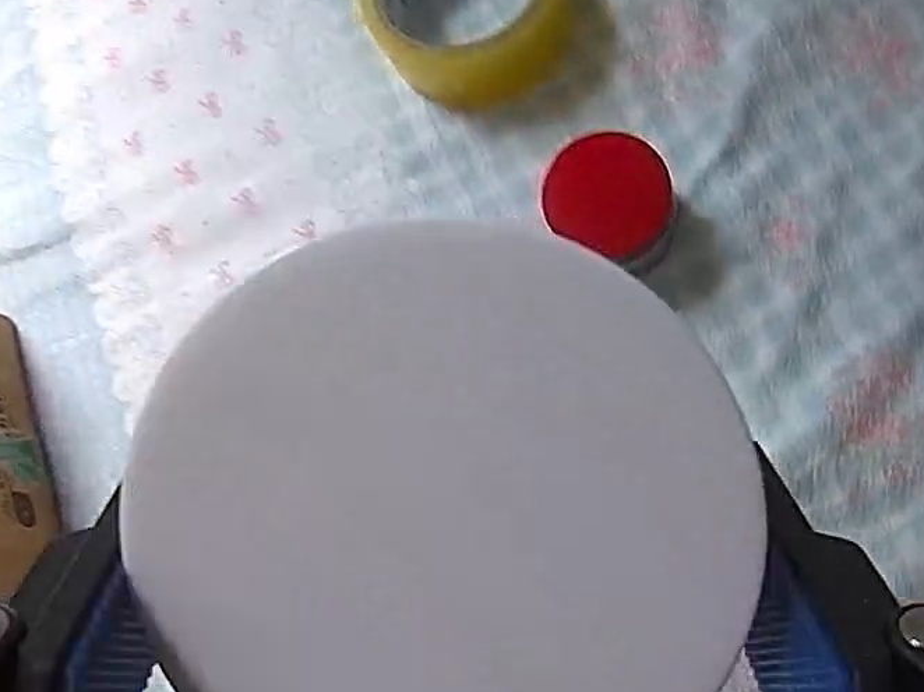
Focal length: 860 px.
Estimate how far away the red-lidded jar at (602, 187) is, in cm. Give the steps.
Physical size: about 5.6 cm
Opposite edges: (549, 161), (676, 225)
Apparent size = sqrt((676 - 549)^2 + (225 - 161)^2) = 142 px
Distance = focal length * physical size / apparent size = 860 * 5.6 / 142 = 33.9 cm
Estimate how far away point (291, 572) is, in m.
0.077
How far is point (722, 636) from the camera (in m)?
0.072
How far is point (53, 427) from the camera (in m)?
0.405
